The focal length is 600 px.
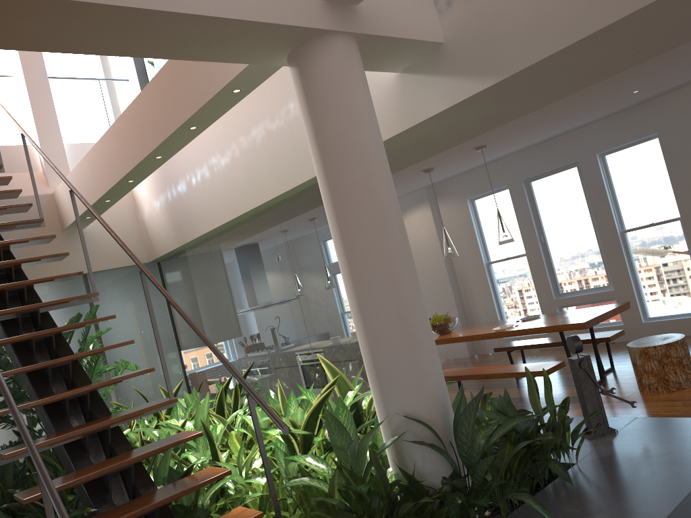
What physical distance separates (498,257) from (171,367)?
492cm

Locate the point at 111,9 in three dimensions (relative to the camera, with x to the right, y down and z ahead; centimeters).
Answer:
(-76, -82, 196)

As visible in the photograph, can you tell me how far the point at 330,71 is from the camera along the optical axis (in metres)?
2.55

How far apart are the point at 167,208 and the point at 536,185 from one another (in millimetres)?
4930

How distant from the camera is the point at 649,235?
709cm

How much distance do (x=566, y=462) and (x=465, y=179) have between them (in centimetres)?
626

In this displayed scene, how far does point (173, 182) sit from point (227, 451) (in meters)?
2.74

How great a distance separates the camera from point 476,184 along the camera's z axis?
8.74 metres

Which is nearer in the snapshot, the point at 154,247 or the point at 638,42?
the point at 638,42

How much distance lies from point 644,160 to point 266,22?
6081 mm

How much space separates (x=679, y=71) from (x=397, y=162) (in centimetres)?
251

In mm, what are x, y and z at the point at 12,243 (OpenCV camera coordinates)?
(-2178, -104, 3914)

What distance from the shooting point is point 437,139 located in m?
3.76

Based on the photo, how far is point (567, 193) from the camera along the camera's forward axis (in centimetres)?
778

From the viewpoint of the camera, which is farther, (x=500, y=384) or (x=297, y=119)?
(x=500, y=384)

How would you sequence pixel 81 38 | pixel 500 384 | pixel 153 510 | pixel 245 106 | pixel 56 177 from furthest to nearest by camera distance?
pixel 500 384 > pixel 56 177 > pixel 245 106 > pixel 153 510 > pixel 81 38

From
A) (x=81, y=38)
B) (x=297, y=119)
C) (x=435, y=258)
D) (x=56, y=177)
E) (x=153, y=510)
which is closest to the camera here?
(x=81, y=38)

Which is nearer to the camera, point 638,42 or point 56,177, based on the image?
point 638,42

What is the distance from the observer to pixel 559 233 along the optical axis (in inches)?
313

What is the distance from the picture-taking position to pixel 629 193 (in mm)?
7225

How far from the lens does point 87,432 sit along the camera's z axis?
268 cm

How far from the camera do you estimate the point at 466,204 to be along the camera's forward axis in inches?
351

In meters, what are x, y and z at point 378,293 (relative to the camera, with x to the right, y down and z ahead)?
(0.14, 0.15, 2.51)
